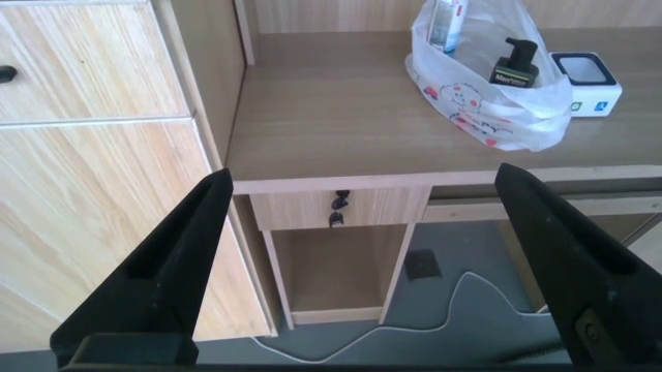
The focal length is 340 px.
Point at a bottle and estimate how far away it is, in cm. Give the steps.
Pixel: (445, 35)
Edge pixels: (431, 21), (460, 28)
Apparent size = sqrt((460 - 431)^2 + (28 - 21)^2) = 30 px
Real size ≈ 4.9 cm
Depth = focal length * real size / apparent size = 340 * 4.9 / 30 = 55.5 cm
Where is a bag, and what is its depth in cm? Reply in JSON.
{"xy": [515, 118], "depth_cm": 47.5}
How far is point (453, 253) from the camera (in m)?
1.152
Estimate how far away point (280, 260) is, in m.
0.750
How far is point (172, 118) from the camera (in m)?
0.394
